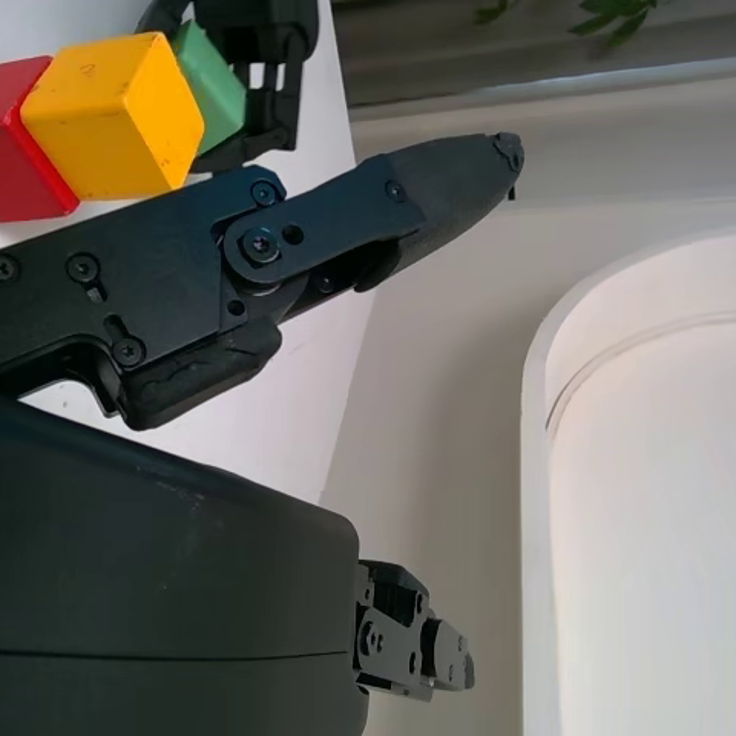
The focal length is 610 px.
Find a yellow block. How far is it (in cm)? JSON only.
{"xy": [112, 114], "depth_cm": 22.5}
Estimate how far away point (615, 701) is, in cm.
55.2
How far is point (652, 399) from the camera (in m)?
0.76
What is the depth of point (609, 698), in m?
0.56
